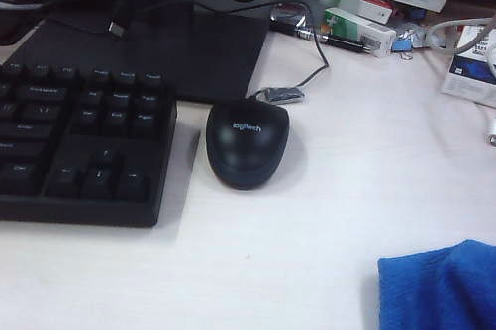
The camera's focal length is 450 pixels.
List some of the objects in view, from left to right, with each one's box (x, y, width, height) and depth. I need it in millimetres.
1. black computer mouse: [206, 99, 83, 91], 309 mm
2. black pen: [270, 21, 99, 32], 545 mm
3. green and white box: [325, 7, 71, 50], 513 mm

